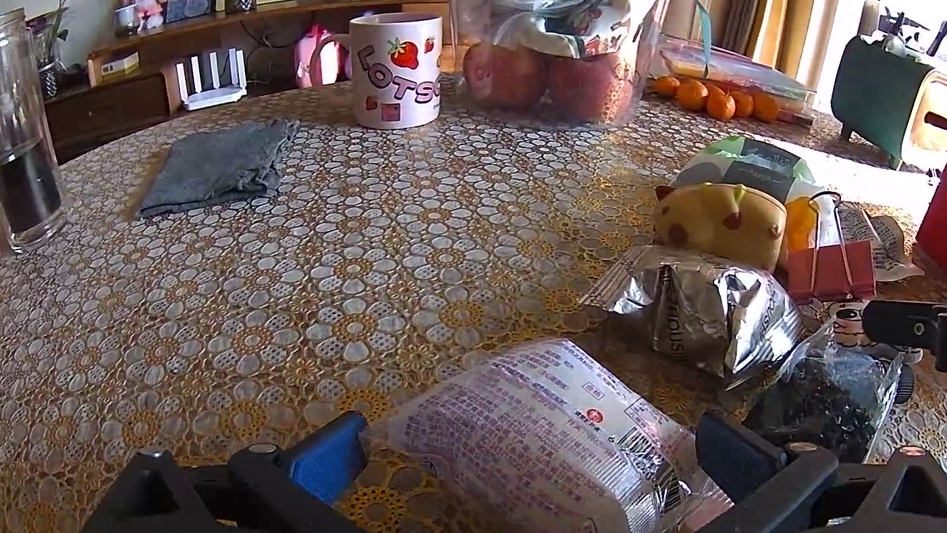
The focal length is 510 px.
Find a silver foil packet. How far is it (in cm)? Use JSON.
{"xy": [701, 310], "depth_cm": 20.1}
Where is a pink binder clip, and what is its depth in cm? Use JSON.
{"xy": [831, 267], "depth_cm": 24.6}
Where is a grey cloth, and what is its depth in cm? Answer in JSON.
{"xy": [223, 166], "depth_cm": 31.8}
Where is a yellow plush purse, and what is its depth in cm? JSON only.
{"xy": [723, 225], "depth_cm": 25.5}
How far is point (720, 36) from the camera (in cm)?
158.9
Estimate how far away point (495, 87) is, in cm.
42.9
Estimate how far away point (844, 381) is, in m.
0.167
